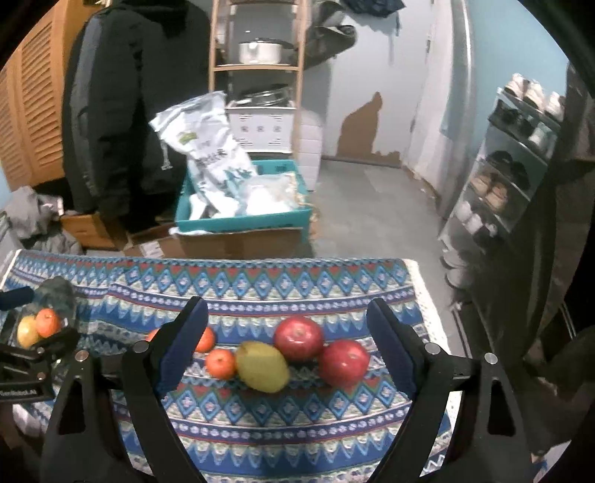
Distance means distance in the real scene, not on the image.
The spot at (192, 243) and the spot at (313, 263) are 0.340 m apart.
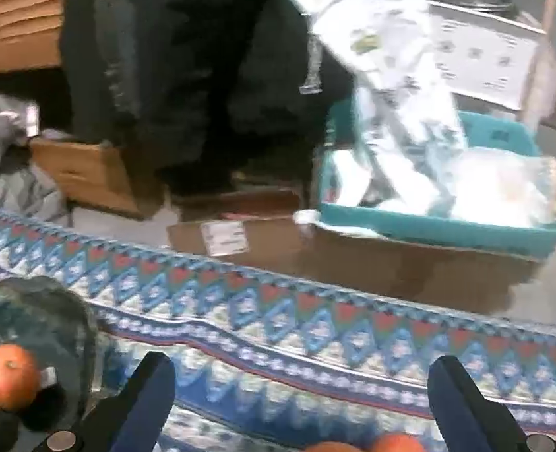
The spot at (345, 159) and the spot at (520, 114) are 0.366 m apart.
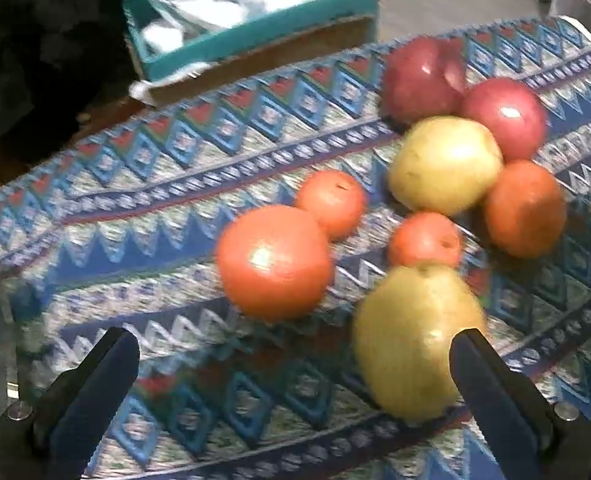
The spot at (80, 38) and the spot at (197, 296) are 0.512 m apart.
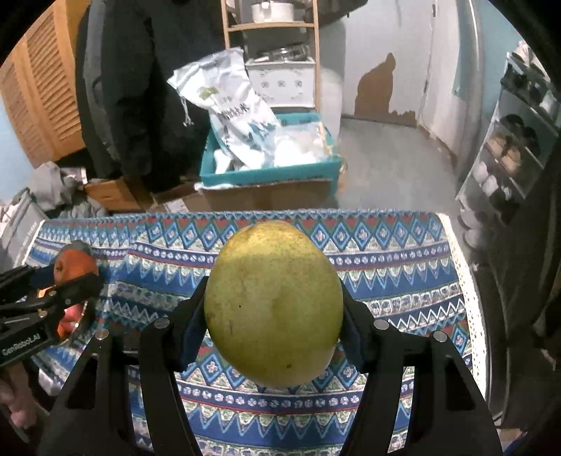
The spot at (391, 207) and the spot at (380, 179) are 0.194 m apart.
